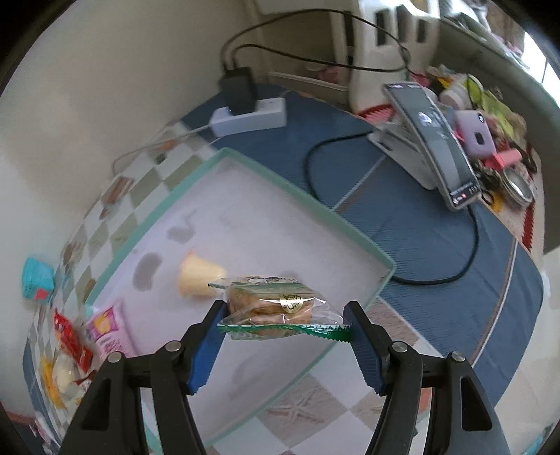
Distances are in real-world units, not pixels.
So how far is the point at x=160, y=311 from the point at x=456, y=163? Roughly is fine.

Approximately 37 centimeters.

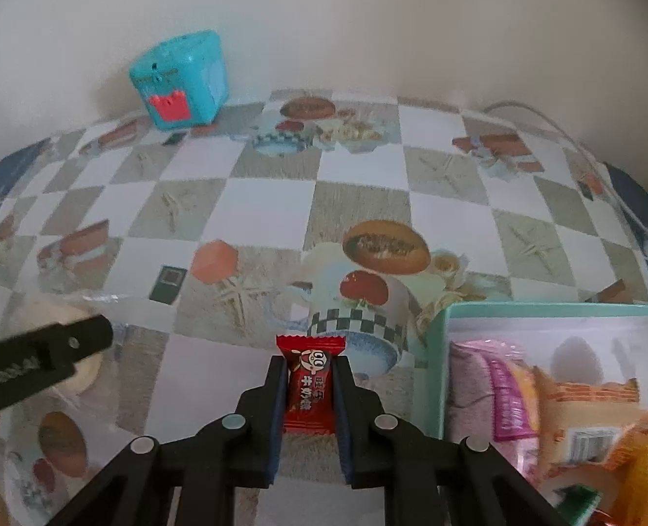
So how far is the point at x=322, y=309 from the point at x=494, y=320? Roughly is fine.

Approximately 9 centimeters.

